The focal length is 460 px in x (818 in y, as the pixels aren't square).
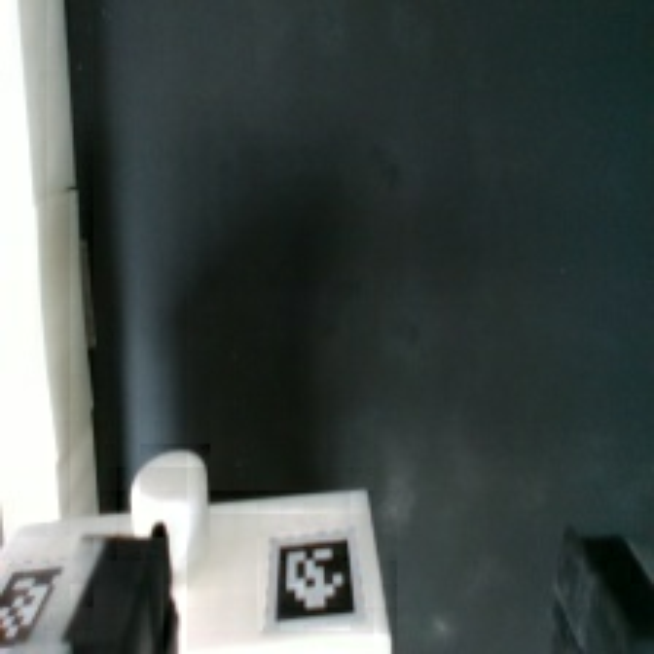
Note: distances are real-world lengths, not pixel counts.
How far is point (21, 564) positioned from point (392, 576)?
0.14 meters

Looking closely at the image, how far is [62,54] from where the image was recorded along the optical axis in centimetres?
17.0

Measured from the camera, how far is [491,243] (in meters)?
0.19

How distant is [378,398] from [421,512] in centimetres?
3.7

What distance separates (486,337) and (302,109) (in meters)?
0.09

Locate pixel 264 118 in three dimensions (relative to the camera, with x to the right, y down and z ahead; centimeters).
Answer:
(-2.6, -4.5, 18.0)

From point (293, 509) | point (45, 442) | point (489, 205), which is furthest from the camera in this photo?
point (489, 205)

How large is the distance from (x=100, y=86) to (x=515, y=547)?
0.21 meters

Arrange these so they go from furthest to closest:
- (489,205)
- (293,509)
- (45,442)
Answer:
(489,205)
(45,442)
(293,509)

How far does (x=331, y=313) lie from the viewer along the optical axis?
0.632 feet

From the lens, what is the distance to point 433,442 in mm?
204

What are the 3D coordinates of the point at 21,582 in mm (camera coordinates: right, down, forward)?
(-87, 41, 129)

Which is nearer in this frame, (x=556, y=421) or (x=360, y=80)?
(x=360, y=80)

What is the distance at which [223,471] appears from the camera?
0.658 ft

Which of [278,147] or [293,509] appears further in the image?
[278,147]

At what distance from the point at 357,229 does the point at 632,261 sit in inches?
4.62

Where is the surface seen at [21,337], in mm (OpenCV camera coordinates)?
(-106, 3, 159)

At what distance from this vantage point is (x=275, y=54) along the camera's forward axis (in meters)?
0.18

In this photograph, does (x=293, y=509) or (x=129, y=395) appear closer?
(x=293, y=509)

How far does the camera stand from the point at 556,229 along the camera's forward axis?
19.2 cm

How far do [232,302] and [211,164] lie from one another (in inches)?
1.26

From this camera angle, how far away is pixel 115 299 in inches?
7.37

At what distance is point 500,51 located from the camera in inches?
7.11
